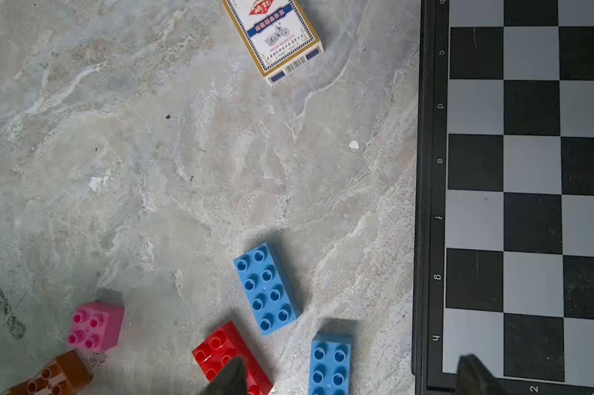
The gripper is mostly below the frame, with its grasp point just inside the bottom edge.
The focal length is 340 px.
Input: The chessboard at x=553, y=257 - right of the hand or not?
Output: yes
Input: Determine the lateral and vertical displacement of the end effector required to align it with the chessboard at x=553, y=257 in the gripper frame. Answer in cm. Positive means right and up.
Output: [14.2, -6.1]
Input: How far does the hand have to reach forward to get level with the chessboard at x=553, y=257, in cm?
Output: 12.7
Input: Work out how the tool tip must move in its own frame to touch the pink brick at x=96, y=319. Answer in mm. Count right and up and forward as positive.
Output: [-212, -137, 142]
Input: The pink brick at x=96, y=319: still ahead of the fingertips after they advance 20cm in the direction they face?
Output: no
